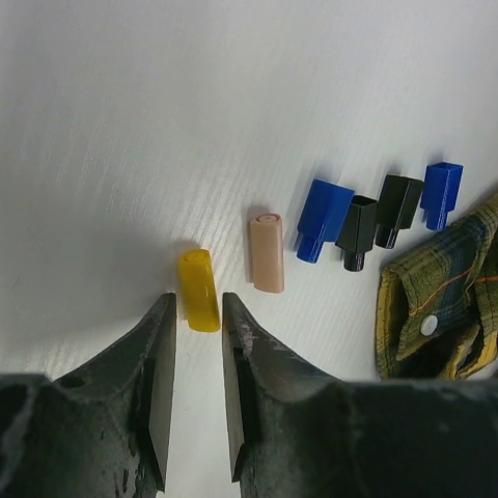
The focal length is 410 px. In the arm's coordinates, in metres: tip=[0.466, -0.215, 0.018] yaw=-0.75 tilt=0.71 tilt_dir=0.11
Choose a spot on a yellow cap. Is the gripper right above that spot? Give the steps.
Yellow cap: at (193, 265)
Going straight down, the gripper lands at: (197, 300)
Error right in the picture: about -0.002 m
Error up in the picture: about 0.016 m
Picture right, in the arm's axes = (cos(yaw), sin(yaw)) = (cos(-0.75), sin(-0.75)) = (0.732, -0.682)
Picture up, in the arm's axes = (-sin(yaw), cos(yaw)) = (0.682, 0.732)
Move = error right * picture right + error up * picture up = -0.002 * (0.732, -0.682) + 0.016 * (0.682, 0.732) = (0.009, 0.013) m
New position = tip + move = (0.466, -0.215) + (0.009, 0.013) = (0.475, -0.202) m
Length of the move = sqrt(0.009^2 + 0.013^2) = 0.016 m
Lined up (within 0.02 m)? 0.016 < 0.02, so yes
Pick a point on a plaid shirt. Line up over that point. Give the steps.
Plaid shirt: at (465, 277)
Going straight down, the gripper lands at: (197, 300)
Error right in the picture: about 0.166 m
Error up in the picture: about -0.024 m, after correcting for the viewing angle (in raw pixels, the point is above the landing spot)
Picture right, in the arm's axes = (cos(yaw), sin(yaw)) = (cos(-0.75), sin(-0.75)) = (0.732, -0.682)
Picture up, in the arm's axes = (-sin(yaw), cos(yaw)) = (0.682, 0.732)
Move = error right * picture right + error up * picture up = 0.166 * (0.732, -0.682) + (-0.024) * (0.682, 0.732) = (0.105, -0.131) m
New position = tip + move = (0.466, -0.215) + (0.105, -0.131) = (0.571, -0.346) m
Length of the move = sqrt(0.105^2 + (-0.131)^2) = 0.168 m
Lined up before moving (within 0.02 m)? 0.168 >= 0.02, so no
